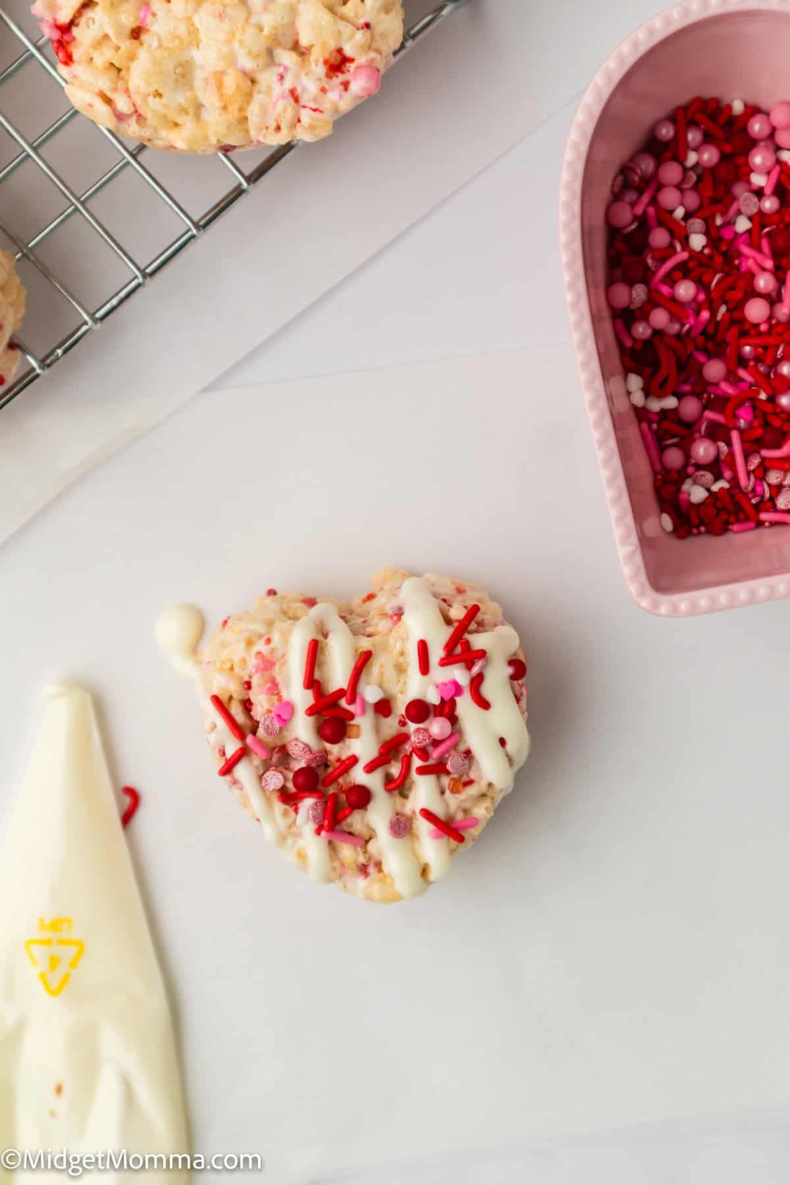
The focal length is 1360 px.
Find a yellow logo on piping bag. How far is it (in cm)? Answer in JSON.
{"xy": [54, 954], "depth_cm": 30.6}
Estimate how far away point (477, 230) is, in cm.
29.5
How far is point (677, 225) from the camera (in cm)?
28.2
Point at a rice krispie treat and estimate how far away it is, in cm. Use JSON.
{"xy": [363, 723], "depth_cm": 27.9}
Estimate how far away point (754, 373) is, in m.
0.284
